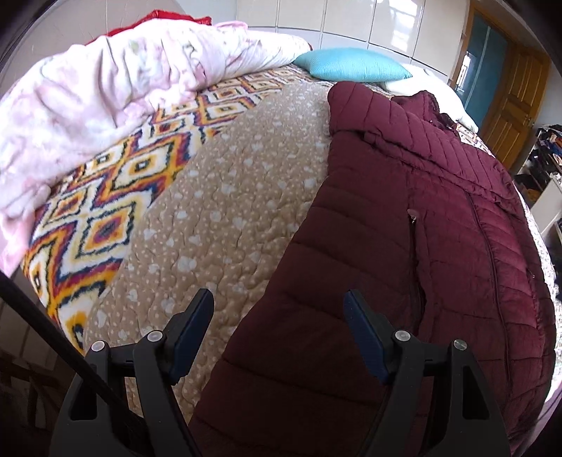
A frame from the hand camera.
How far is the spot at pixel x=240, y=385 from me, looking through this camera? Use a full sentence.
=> Measured from the camera, the spot at pixel x=240, y=385 is 10.4 centimeters away.
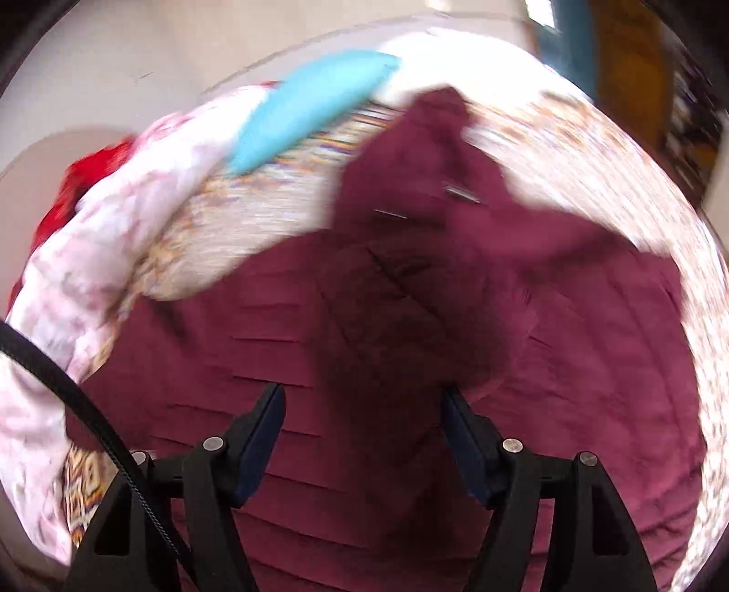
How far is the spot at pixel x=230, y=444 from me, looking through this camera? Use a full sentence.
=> Measured from the camera, the spot at pixel x=230, y=444 is 6.9 centimeters away.
